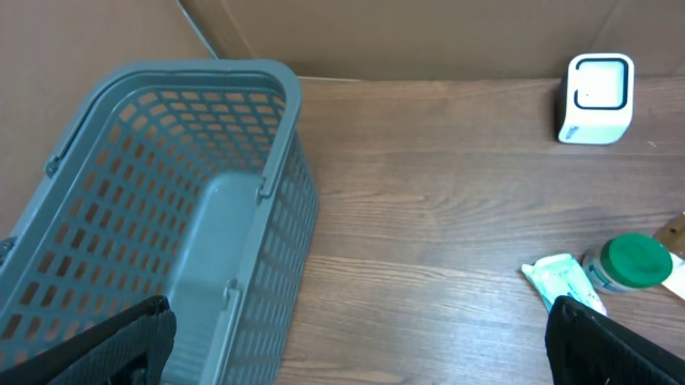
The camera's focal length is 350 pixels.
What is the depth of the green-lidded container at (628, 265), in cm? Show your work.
True size: about 6.6 cm
Edge pixels: (620, 236), (634, 290)
Size in pixels = sqrt((634 - 620)^2 + (290 - 236)^2) = 56 px
Distance = focal length * true size / size in pixels = 350 * 6.6 / 56 = 41.2 cm
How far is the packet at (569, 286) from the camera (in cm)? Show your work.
True size: about 6.6 cm
Edge pixels: (544, 303), (585, 276)
Size in pixels = sqrt((585 - 544)^2 + (303 - 276)^2) = 49 px
Distance = focal length * true size / size in pixels = 350 * 6.6 / 49 = 47.1 cm
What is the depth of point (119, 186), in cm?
49.0
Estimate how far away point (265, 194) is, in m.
0.339
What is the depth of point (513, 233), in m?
0.545
